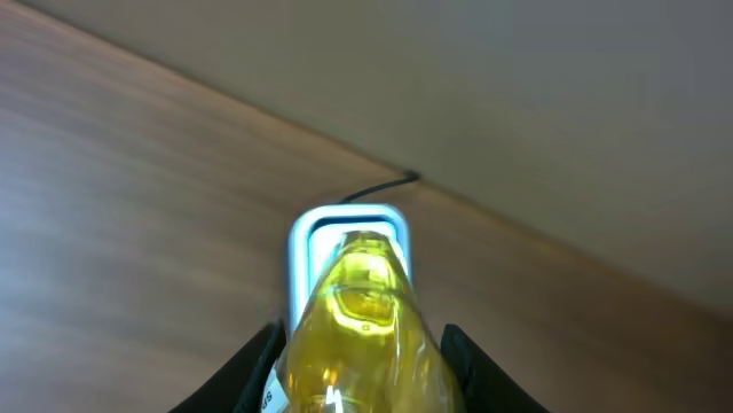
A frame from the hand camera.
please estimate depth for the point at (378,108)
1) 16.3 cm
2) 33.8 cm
2
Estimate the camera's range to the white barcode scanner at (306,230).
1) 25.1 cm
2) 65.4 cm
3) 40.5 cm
1
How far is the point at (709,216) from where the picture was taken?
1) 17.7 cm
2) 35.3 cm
2
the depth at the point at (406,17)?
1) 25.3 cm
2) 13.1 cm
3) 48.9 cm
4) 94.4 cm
1
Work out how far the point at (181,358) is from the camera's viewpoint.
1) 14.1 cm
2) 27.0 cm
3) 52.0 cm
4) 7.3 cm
2
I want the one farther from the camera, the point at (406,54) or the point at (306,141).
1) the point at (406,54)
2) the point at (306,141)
2
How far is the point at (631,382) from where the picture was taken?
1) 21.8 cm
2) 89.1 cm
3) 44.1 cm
3
